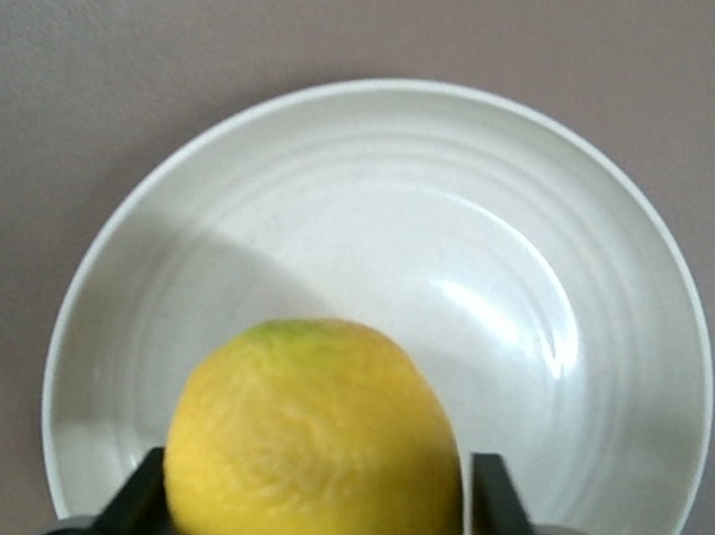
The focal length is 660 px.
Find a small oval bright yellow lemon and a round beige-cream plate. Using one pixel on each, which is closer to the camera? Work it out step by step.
Small oval bright yellow lemon: at (312, 471), depth ≈ 12.0 cm
Round beige-cream plate: at (532, 224), depth ≈ 20.4 cm
Depths: 12.0 < 20.4
Closer to the camera: small oval bright yellow lemon
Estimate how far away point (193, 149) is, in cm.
17.4
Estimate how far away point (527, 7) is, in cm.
20.8
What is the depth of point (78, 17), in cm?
19.4
